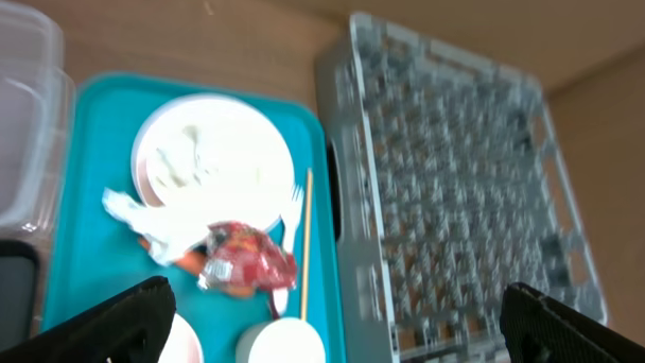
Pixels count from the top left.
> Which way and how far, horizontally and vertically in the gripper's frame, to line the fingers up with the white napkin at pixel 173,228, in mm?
154 mm to the left / 117 mm down.
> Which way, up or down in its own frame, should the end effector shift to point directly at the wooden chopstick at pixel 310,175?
Down.
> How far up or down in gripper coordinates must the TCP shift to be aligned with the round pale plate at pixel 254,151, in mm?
101 mm down.
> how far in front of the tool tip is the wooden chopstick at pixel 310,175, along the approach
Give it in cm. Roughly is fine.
About 37 cm.
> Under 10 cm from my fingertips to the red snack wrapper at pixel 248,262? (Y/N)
N.
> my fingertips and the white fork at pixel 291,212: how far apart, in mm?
About 368 mm.
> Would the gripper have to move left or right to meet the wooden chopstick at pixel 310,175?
Left.
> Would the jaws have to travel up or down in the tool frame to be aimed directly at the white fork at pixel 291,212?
Down.
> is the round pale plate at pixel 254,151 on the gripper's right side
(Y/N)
N.
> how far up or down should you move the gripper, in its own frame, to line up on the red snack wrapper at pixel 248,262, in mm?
178 mm down.
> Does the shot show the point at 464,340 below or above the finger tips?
Below.
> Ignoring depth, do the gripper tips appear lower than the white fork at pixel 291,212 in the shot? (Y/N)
Y.
